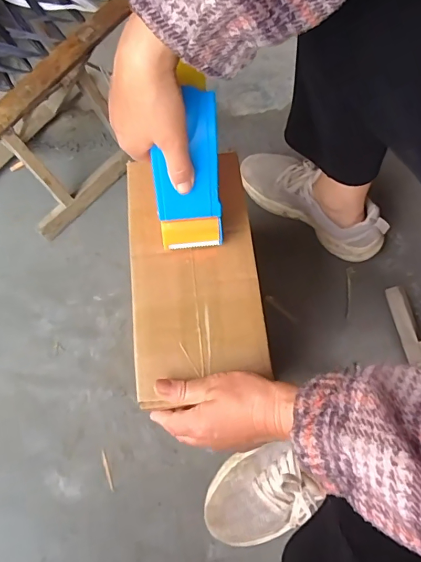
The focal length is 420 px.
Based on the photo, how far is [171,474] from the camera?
59.0 centimetres

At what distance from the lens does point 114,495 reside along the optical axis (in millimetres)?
587

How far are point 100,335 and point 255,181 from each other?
34.4 centimetres

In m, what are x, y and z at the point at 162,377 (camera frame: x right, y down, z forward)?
(-0.044, 0.085, 0.399)

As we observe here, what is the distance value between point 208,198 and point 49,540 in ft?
1.596

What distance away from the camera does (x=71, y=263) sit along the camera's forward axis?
0.679m

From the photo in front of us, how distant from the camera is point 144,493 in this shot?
0.588 m

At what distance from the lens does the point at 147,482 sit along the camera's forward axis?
0.591 meters

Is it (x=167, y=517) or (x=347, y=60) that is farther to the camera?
(x=167, y=517)

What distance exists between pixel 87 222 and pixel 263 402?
46.3 cm

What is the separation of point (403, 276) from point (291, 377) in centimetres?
24.7

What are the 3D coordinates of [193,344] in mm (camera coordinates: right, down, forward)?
(-16, 58, 415)

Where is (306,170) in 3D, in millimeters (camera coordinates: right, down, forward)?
(144, -168, 612)

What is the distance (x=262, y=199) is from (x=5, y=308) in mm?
439

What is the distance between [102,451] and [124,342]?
147 mm

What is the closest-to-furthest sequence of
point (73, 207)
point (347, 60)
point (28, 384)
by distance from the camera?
point (347, 60), point (28, 384), point (73, 207)

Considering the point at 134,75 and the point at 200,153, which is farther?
the point at 200,153

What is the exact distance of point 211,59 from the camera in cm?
28.1

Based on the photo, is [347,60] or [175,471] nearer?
[347,60]

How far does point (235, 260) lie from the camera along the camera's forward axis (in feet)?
1.411

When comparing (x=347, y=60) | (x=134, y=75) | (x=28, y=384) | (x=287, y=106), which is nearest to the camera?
(x=134, y=75)

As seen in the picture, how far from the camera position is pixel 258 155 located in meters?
0.687

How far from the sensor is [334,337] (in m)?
0.635
